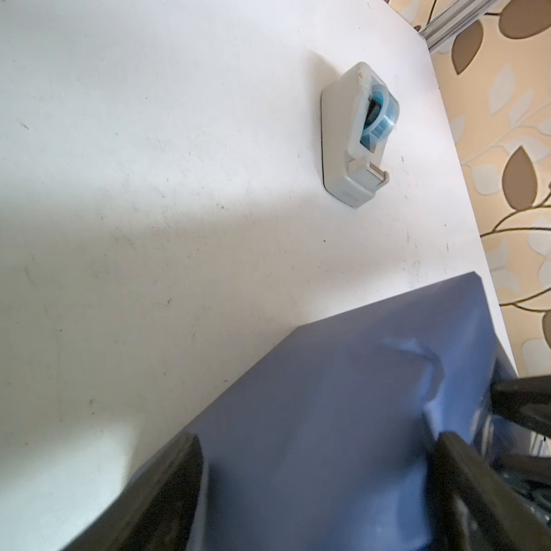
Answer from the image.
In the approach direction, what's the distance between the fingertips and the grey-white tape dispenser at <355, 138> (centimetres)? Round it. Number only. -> 24
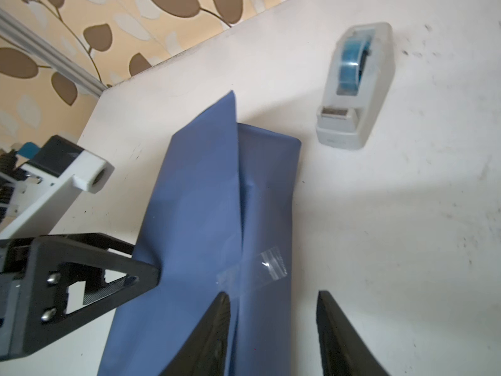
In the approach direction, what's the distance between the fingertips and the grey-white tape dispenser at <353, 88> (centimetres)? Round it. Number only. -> 17
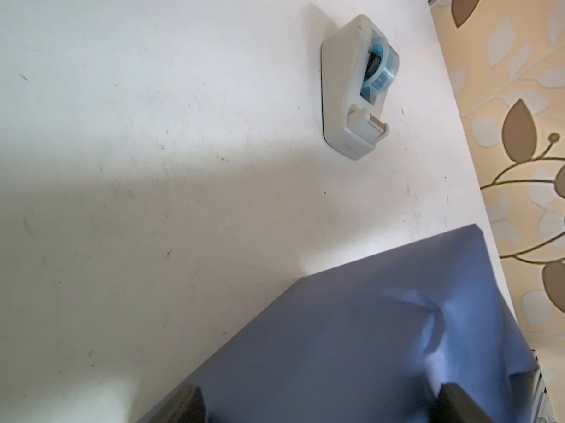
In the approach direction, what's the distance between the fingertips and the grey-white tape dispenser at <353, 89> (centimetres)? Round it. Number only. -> 24
